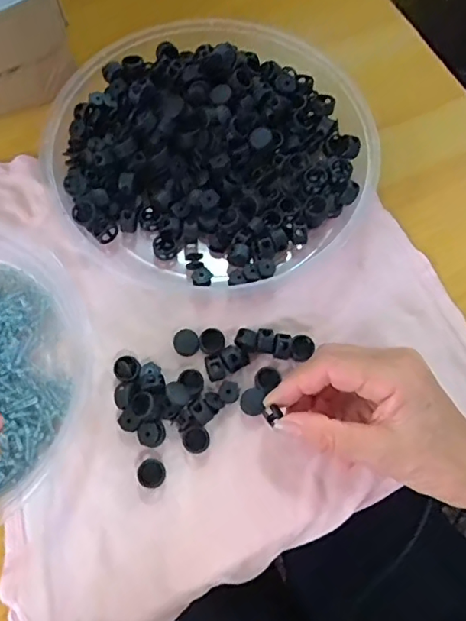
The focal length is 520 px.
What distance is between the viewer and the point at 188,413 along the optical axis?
332 millimetres

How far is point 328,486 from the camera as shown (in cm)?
32.9

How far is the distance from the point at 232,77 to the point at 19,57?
154mm

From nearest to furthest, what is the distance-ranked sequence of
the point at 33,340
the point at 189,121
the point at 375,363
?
the point at 375,363 → the point at 33,340 → the point at 189,121

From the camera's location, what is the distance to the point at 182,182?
1.236 ft

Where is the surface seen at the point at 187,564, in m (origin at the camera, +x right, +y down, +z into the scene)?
(-0.027, 0.151, 0.312)

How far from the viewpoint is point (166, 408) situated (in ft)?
1.070

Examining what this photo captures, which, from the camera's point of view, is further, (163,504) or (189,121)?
(189,121)

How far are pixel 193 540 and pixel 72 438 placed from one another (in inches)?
3.81

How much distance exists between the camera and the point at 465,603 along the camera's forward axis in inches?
14.83

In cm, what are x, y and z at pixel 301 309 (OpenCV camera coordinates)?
(4.8, -0.1, 36.8)

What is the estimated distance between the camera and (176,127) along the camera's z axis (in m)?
0.376

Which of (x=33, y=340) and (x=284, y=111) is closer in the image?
(x=33, y=340)

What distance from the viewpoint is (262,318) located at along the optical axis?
361 millimetres

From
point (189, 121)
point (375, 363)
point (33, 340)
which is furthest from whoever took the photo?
point (189, 121)

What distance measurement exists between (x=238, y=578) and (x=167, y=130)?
30.3cm

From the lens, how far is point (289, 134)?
15.43 inches

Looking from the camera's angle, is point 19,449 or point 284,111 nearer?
point 19,449

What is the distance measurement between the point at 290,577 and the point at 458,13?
0.749 metres

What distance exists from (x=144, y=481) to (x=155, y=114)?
25.2 cm

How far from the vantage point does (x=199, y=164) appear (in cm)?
37.6

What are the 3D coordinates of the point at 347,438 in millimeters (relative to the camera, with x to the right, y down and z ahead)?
(65, 73, 298)

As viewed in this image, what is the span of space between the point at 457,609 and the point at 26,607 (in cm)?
29.3
